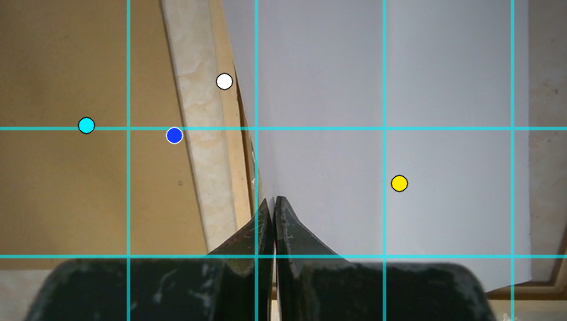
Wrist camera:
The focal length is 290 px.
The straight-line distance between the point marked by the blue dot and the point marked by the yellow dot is 213 mm.
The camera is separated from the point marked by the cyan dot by 272 mm.
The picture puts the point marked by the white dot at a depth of 250 mm.
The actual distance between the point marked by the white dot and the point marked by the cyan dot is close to 142 mm.
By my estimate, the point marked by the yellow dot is 264 mm from the camera.
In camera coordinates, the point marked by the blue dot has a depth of 270 mm.
